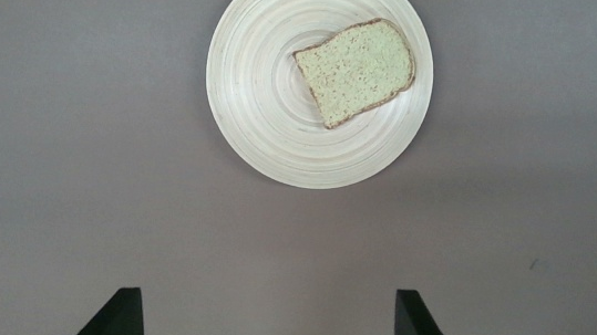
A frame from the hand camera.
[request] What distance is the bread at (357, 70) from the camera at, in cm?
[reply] About 57.5 centimeters from the camera.
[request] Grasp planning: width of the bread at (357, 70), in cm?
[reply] Around 14.2 centimeters, I'd say.
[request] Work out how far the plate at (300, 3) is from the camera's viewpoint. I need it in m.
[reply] Roughly 0.575 meters.
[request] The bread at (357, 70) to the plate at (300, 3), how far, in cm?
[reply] Roughly 11.7 centimeters in a straight line.
